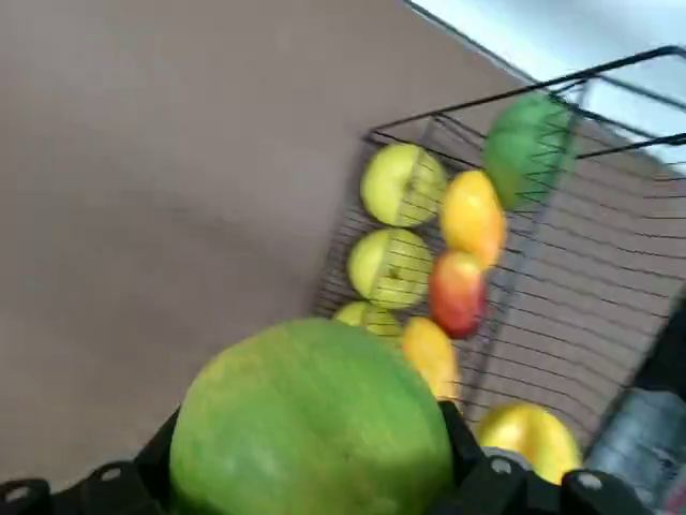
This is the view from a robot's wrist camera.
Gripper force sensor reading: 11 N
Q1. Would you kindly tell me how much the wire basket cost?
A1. Sorry, I can't tell its price from the photo.

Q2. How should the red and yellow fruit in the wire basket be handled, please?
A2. Please grip it gently and lift it slowly so that it doesn't bruise.

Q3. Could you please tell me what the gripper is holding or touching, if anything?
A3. A large, rounded green fruit.

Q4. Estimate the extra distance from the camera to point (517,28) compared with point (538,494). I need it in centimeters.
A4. Approx. 51.1 centimeters.

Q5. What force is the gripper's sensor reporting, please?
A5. It is reporting 11 N.

